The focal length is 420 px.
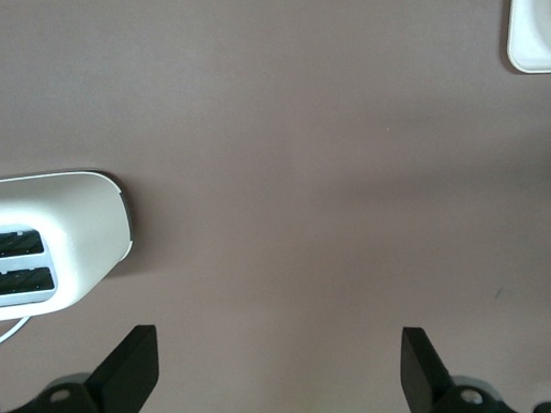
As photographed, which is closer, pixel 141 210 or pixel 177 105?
pixel 177 105

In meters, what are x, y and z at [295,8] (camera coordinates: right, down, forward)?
(0.026, -0.253, 0.518)

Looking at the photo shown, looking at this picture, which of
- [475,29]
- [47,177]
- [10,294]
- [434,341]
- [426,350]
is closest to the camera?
[426,350]

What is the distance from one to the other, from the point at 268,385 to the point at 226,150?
0.384 m

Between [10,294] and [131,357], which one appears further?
[10,294]

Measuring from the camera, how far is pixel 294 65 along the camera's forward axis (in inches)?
21.15

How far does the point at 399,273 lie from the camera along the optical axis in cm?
61.8

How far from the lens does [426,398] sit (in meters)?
0.117

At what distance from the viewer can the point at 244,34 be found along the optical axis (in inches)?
20.79

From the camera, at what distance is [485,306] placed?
0.632 meters

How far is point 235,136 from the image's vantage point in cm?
56.4

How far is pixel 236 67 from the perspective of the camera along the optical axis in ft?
1.770

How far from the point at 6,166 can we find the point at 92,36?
0.213 m

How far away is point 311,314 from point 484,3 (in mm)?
496

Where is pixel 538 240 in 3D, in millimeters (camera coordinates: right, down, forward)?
(399, 51, 600)

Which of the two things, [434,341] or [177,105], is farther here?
[434,341]

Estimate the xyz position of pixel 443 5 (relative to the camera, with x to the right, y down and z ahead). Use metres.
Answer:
(0.217, -0.260, 0.512)

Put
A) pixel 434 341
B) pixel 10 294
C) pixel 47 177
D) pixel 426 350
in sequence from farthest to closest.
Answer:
pixel 434 341 → pixel 47 177 → pixel 10 294 → pixel 426 350

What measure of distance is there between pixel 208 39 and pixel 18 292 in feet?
1.204

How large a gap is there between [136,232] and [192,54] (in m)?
0.260

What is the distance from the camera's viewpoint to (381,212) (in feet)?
1.940

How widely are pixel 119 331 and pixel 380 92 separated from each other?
1.709 feet

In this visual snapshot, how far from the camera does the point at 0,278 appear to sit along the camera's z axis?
1.602ft
